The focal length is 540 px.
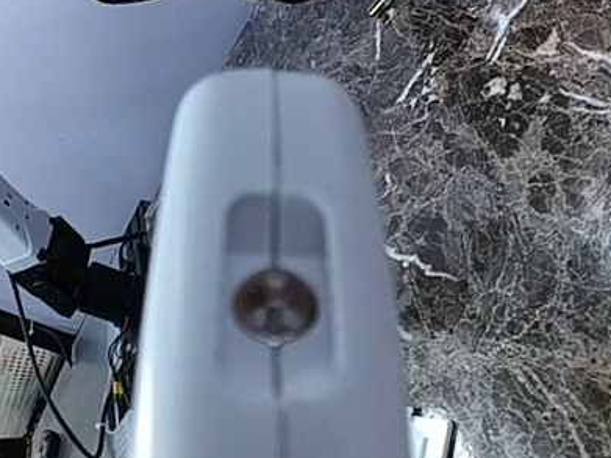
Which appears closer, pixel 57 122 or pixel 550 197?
pixel 550 197

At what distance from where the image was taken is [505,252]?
0.218 meters

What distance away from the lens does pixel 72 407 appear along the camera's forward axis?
70.6 cm

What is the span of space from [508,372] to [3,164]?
0.718 metres

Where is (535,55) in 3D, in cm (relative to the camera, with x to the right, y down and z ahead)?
(11.4, -8.2, 23.7)

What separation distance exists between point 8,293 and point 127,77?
0.404 m

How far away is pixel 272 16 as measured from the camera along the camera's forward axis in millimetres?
590

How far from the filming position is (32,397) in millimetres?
930

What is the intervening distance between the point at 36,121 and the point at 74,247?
24.3 centimetres

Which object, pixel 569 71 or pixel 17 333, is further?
pixel 17 333

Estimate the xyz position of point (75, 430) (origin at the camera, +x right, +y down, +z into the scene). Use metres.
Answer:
(-0.309, 0.284, 0.656)

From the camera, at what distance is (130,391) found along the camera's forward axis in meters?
0.518

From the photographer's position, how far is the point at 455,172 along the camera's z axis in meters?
0.260

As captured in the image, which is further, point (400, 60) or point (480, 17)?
point (400, 60)

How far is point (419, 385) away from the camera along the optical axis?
0.761 ft

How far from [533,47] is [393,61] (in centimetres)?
12.1

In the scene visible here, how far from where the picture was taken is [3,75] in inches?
24.74
